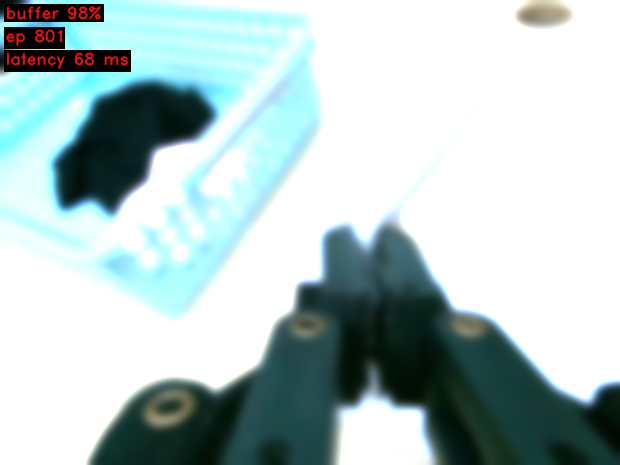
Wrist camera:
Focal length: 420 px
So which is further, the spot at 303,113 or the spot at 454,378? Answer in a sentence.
The spot at 303,113, it's more distant.
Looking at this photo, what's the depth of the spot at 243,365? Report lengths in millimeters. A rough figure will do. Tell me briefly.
Maybe 224 mm.
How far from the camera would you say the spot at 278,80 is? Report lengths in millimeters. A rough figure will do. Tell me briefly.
Close to 237 mm.
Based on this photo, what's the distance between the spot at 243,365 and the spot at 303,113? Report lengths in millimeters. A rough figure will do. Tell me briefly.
roughly 174 mm
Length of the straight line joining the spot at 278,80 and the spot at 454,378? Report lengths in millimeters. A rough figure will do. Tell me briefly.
About 209 mm, straight-line.
